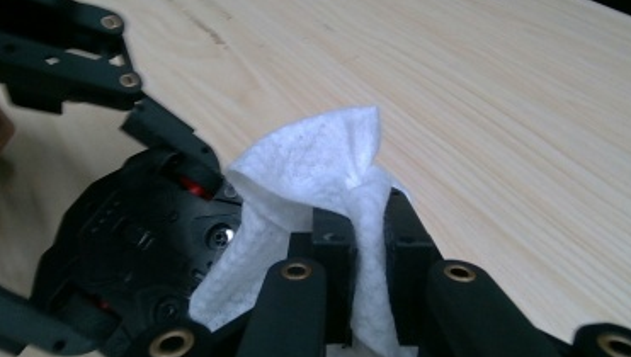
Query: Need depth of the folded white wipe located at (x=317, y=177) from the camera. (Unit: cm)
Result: Depth: 9.1 cm.
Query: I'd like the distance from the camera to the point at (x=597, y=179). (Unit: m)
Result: Estimated at 0.203 m.
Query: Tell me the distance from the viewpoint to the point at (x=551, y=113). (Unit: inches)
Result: Roughly 9.5 in from the viewpoint.
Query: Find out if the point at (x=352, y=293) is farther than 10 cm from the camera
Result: No.
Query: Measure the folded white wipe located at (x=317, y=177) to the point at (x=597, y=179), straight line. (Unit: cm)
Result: My estimate is 19.3 cm.
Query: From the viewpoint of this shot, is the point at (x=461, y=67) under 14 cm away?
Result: No.
